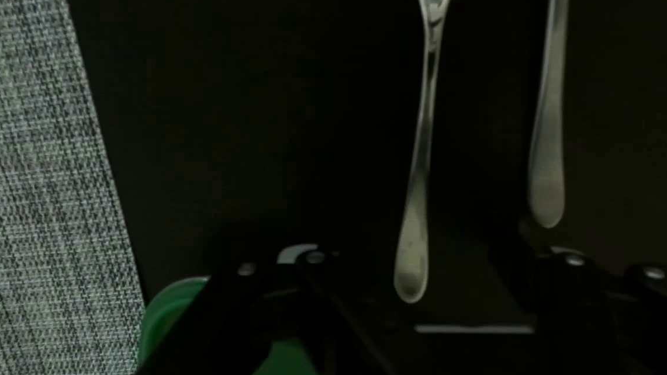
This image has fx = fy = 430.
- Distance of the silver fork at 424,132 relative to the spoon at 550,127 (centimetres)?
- 5 cm
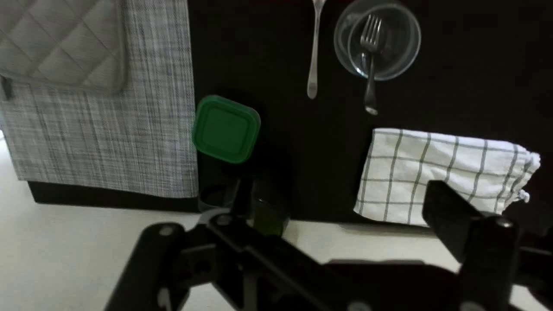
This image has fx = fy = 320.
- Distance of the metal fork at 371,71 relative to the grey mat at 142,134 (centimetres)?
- 36 cm
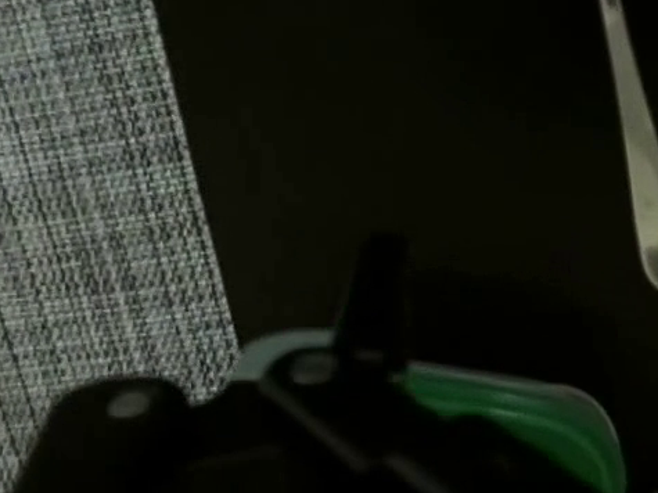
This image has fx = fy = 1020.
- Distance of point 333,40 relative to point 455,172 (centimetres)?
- 5 cm
